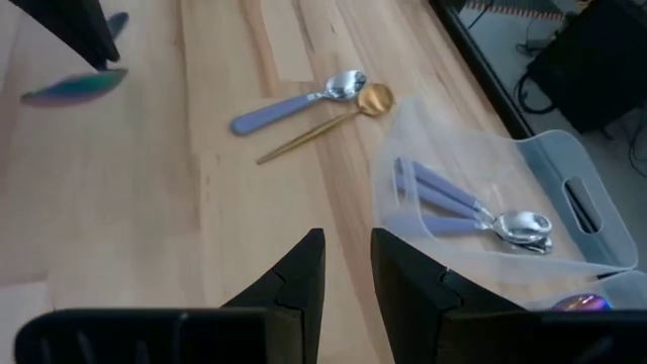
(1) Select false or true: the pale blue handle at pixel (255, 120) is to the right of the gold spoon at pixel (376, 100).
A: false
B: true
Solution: A
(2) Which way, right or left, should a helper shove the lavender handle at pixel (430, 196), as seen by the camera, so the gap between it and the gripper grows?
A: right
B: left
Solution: A
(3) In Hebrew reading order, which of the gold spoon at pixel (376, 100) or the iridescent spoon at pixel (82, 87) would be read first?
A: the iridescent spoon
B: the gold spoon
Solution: B
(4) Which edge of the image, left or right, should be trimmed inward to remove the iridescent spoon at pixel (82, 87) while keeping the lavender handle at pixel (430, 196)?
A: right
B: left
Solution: B
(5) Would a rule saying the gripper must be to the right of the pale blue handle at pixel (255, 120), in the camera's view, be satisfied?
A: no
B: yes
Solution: B
